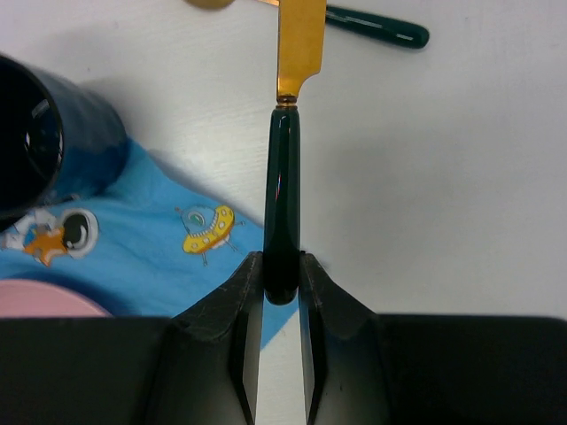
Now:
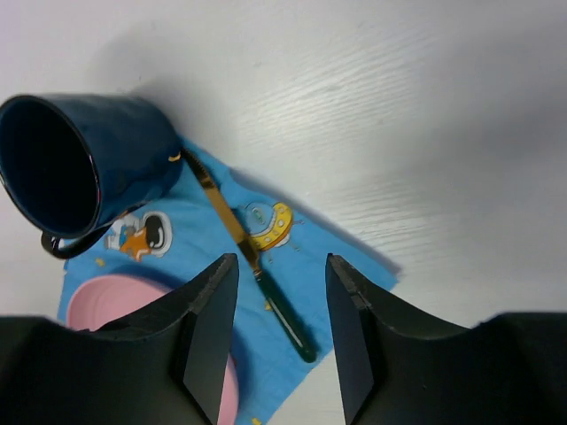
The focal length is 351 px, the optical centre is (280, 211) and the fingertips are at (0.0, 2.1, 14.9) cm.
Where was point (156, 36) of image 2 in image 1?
[116, 37]
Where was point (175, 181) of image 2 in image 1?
[113, 178]
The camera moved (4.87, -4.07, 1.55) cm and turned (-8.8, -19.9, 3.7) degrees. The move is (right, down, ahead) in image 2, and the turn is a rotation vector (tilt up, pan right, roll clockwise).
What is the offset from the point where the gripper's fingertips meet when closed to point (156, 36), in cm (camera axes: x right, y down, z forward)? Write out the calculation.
Same point in image 1: (116, 37)
Lens distortion: small
With the camera's turn undone = (116, 37) rotated by (8.8, 19.9, -3.7) degrees = (229, -7)
Disparity in x = 229 - 156 = 73 px
Pixels from centre = 229 - 280 = -51 px
Depth = (focal length * move right - pixels from centre * move ahead) / disparity = (351 * 4.87 - (-51) * 1.55) / 73 = (1709.37 - (-79.05)) / 73 = 1788.42 / 73 = 24.5 cm
Right of the camera: about -8.8 cm
Down from the camera: about -12.4 cm
From the fingertips = (right, down, depth) - fingertips = (-8.8, -12.4, 24.5) - (0.0, 2.1, 14.9) = (-8.8, -14.5, 9.6) cm
Between the fingers? no
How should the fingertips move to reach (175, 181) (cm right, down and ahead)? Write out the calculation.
Same point in image 1: (113, 178)
Lens distortion: small
With the camera's turn undone = (113, 178) rotated by (8.8, 19.9, -3.7) degrees = (241, 134)
Disparity in x = 241 - 175 = 66 px
Pixels from centre = 241 - 280 = -39 px
Depth = (focal length * move right - pixels from centre * move ahead) / disparity = (351 * 4.87 - (-39) * 1.55) / 66 = (1709.37 - (-60.45)) / 66 = 1769.82 / 66 = 26.8 cm
Right of the camera = (x - centre x) * depth / focal length = (175 - 280) * 26.8 / 351 = -8.0 cm
Down from the camera = (y - centre y) * depth / focal length = (181 - 211) * 26.8 / 351 = -2.3 cm
From the fingertips = (right, down, depth) - fingertips = (-8.0, -2.3, 26.8) - (0.0, 2.1, 14.9) = (-8.0, -4.4, 11.9) cm
Between the fingers? no
